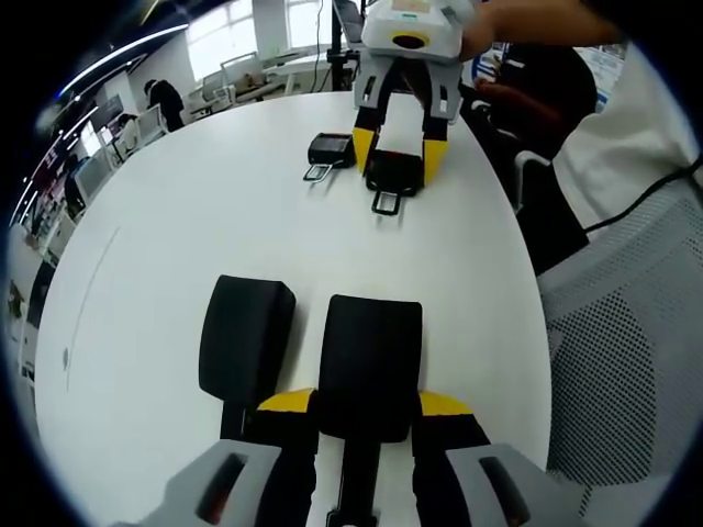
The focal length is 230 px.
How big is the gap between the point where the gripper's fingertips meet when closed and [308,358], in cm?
3.9

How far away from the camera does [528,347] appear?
0.131 m

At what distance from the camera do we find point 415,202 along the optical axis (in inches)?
7.68

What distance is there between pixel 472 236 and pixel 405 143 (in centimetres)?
15.8

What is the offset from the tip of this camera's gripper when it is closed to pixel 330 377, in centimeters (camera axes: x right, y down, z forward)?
(-1.7, -1.5, -1.8)

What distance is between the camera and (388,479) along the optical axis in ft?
0.308

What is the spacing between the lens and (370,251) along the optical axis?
16.8cm

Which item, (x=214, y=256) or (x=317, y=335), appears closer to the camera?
(x=317, y=335)

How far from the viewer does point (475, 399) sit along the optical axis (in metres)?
0.117

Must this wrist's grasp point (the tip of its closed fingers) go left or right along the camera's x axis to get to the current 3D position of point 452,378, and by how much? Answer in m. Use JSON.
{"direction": "right", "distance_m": 0.052}

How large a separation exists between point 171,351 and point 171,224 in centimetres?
14.5

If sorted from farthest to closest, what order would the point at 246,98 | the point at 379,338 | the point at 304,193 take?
the point at 246,98
the point at 304,193
the point at 379,338

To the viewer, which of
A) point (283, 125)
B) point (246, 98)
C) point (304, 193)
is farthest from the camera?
point (246, 98)

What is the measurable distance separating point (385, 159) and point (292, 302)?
0.148m

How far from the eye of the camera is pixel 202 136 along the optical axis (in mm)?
306

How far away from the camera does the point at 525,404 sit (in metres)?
0.111

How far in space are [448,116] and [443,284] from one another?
0.491ft

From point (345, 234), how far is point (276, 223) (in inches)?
2.37

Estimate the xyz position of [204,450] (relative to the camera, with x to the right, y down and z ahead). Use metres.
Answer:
(-0.100, 0.110, 0.093)

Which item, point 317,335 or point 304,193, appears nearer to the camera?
point 317,335

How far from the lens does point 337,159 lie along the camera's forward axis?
21.1 cm

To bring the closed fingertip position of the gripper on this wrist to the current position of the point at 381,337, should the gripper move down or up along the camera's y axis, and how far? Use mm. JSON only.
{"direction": "up", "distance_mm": 32}

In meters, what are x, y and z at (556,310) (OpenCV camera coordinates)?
(0.156, 0.025, 0.136)

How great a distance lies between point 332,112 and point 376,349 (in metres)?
0.372

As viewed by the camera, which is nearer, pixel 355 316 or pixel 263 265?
pixel 355 316

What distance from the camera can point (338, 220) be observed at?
0.600 feet

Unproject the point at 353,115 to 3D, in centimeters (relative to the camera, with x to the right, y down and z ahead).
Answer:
(-1.1, -25.5, 29.9)
